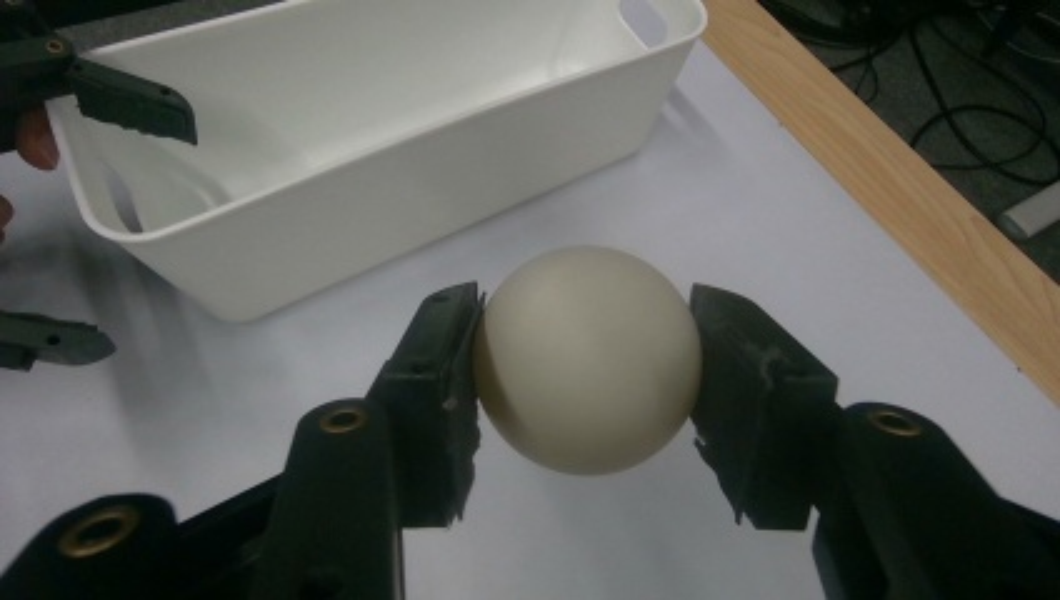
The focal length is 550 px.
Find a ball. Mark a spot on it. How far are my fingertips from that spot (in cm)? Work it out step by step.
Where the fingertips would meet: pixel (572, 331), depth ≈ 11.2 cm
Ball: pixel (586, 336), depth ≈ 8.4 cm
Forward = object depth − fingertip depth = 8.4 − 11.2 = -2.8 cm
Right of the fingertips ≈ 0.0 cm
Down from the fingertips ≈ -0.1 cm
Straight-line distance = √(forward² + right² + down²) = √((-2.8)² + 0.0² + (-0.1)²) = 2.8 cm
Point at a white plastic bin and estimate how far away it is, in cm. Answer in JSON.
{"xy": [398, 113], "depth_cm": 32.7}
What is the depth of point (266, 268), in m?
0.234
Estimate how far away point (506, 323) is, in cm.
8.9
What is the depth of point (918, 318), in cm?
31.1
